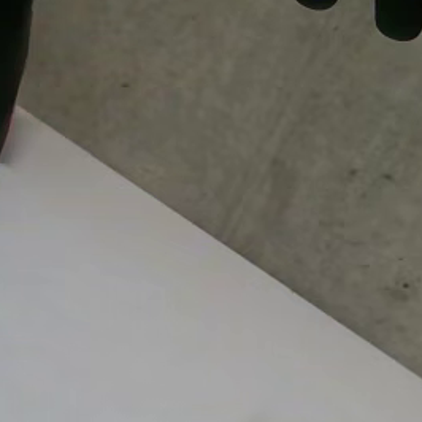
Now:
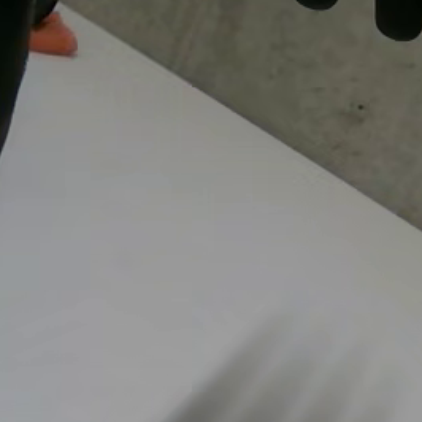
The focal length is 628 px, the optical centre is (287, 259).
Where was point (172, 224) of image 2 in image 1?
[244, 420]
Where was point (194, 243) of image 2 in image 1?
out of view
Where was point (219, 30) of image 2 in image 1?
[270, 206]
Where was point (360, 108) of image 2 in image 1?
[406, 286]
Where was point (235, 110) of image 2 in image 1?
[281, 280]
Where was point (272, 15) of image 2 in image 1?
[322, 195]
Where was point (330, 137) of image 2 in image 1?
[375, 311]
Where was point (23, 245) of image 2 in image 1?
out of view
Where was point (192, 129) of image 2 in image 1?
[247, 305]
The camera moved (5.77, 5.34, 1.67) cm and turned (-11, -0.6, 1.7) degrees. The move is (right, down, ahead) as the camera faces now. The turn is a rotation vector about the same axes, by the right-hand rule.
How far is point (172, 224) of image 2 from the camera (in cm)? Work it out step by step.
Match in image 1: (244, 420)
Lens distortion: small
Without the rotation = (244, 420) rotated by (11, 0.6, -1.7) degrees = (255, 297)
Disparity in x = 255 - 172 = 83 px
Pixels from centre = 255 - 287 = -32 px
Depth = (focal length * move right - pixels from centre * move ahead) / disparity = (628 * 5.77 - (-32) * 1.67) / 83 = (3623.56 - (-53.44)) / 83 = 3677 / 83 = 44.3 cm
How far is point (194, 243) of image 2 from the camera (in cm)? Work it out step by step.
Match in image 1: out of view, so can't triangulate
Estimated depth ~ 43.6 cm
